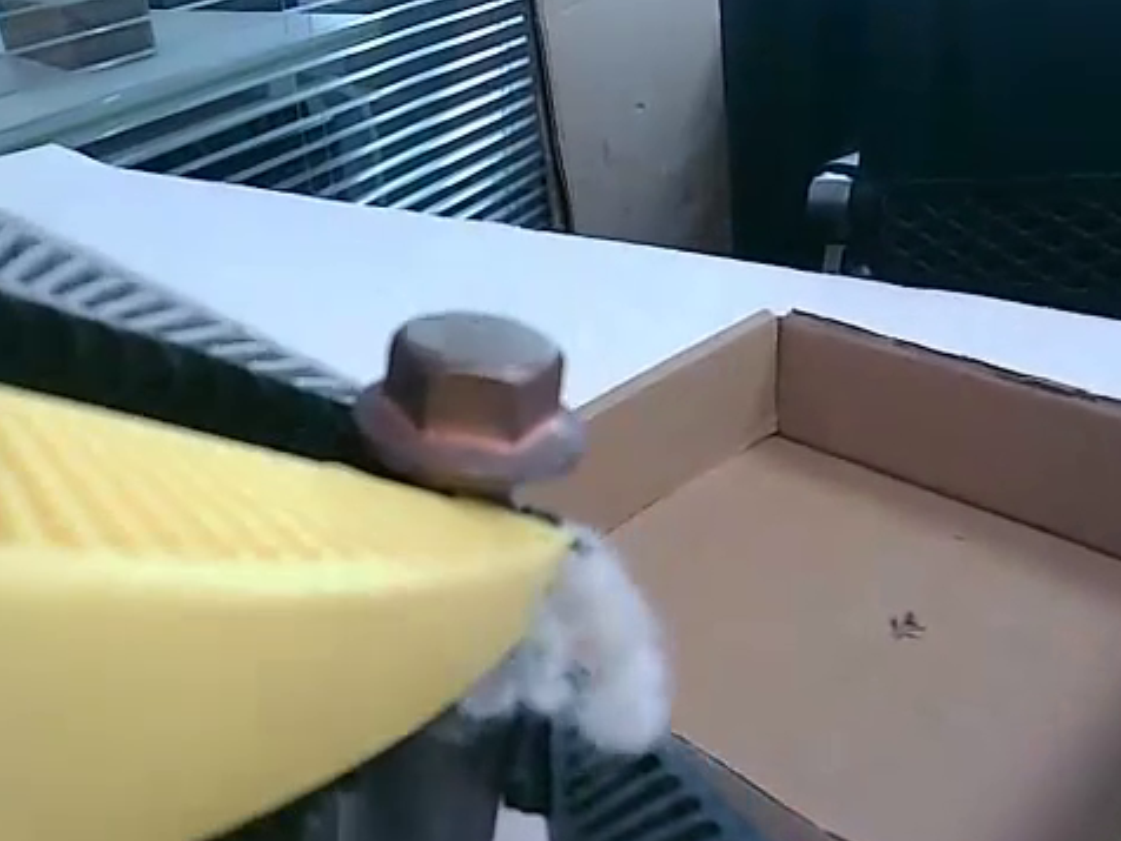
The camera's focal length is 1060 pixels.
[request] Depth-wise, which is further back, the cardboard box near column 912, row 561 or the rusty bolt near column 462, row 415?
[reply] The cardboard box.
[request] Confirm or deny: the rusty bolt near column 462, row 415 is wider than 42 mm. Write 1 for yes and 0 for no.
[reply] 0
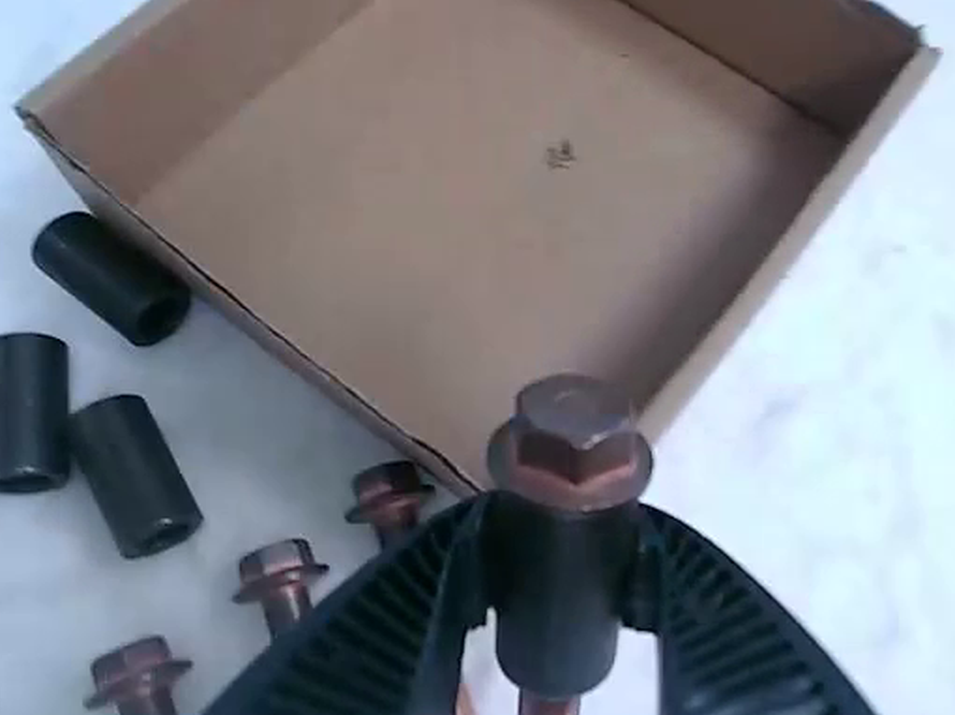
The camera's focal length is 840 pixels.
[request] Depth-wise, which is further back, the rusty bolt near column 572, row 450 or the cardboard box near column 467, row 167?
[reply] The cardboard box.
